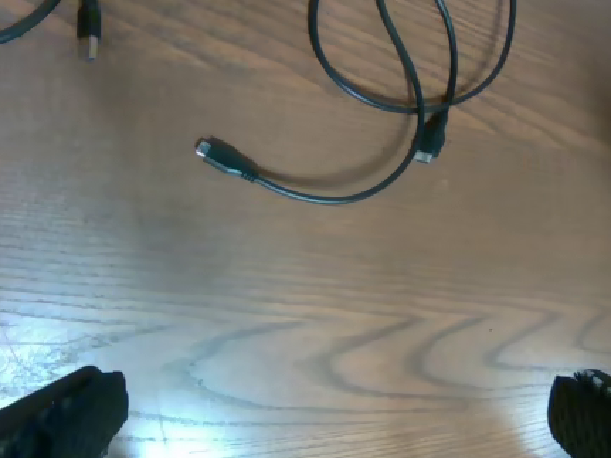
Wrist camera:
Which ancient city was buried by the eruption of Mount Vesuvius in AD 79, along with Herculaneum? Pompeii
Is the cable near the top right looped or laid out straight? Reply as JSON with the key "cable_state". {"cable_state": "looped"}
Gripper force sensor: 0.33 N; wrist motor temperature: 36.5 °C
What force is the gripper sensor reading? 0.33 N
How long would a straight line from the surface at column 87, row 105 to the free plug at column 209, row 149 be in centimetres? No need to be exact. 8 cm
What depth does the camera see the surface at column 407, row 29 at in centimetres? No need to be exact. 39 cm
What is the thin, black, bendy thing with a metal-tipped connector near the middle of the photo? It's a black cable with a plug on its end.
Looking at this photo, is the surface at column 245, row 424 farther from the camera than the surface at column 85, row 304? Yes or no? Yes
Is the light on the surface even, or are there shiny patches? It's uneven, with bright, shiny reflections toward the bottom of the photo.
